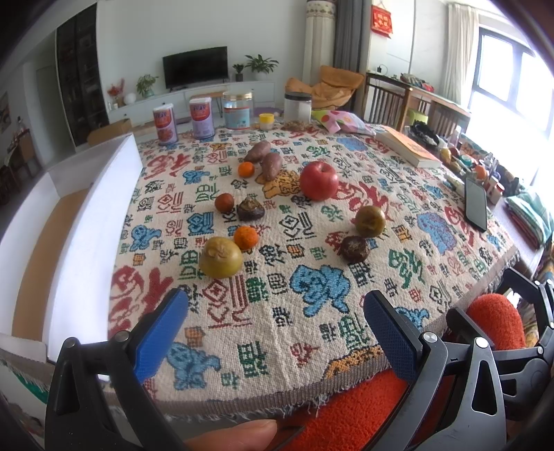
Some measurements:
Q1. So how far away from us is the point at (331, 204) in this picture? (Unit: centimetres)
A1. Along the camera's viewing axis, the point at (331, 204) is 35.9 cm out.

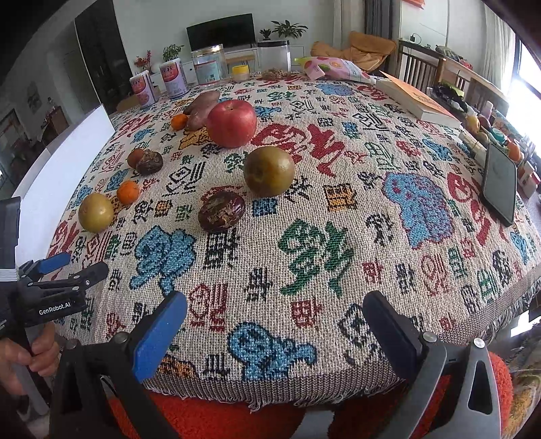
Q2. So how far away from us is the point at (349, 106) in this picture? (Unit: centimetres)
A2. Along the camera's viewing axis, the point at (349, 106) is 32.4 cm out.

